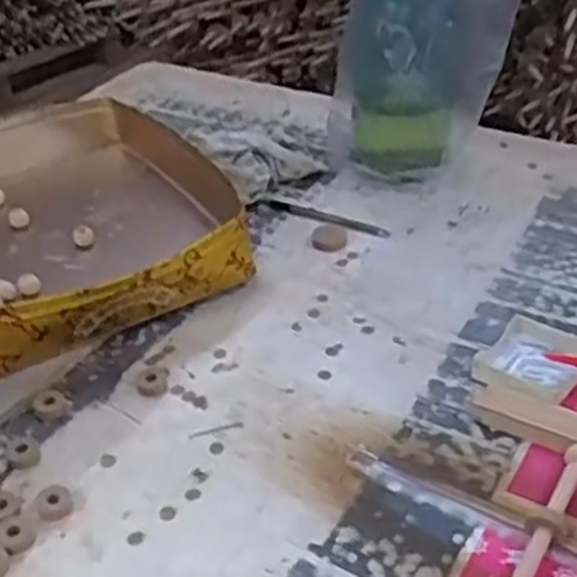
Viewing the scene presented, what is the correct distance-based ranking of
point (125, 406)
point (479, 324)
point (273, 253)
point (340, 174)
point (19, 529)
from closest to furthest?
point (19, 529)
point (125, 406)
point (479, 324)
point (273, 253)
point (340, 174)

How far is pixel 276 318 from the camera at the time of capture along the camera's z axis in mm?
722

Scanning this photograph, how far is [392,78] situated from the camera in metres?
0.845

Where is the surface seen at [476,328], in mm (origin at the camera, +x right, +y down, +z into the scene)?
(160, 35, 701)

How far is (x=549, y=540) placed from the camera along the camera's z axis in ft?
1.637

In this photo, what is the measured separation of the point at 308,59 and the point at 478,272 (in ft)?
2.781

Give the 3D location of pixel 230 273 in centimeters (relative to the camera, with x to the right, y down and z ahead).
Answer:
(-5.2, -1.3, 73.7)

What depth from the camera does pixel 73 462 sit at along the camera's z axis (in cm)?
59.1

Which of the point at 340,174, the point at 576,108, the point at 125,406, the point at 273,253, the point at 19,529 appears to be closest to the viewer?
the point at 19,529

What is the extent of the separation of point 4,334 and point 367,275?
328 mm

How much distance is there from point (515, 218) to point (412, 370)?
253 mm

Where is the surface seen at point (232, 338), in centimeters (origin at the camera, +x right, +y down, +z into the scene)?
(-4.8, 4.3, 69.9)

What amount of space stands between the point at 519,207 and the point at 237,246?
0.307m

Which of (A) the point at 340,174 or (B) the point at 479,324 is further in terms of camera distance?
(A) the point at 340,174

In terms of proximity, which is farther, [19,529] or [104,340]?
[104,340]

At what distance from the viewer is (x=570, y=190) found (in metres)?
0.873

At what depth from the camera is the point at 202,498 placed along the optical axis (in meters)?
0.563

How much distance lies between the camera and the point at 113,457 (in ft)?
1.955

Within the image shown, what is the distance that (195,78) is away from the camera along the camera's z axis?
1142 mm

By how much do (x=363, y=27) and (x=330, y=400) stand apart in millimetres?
422

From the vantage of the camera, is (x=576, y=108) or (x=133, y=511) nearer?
(x=133, y=511)

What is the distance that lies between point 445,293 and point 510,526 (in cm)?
26.1

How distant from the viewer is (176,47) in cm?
176.3
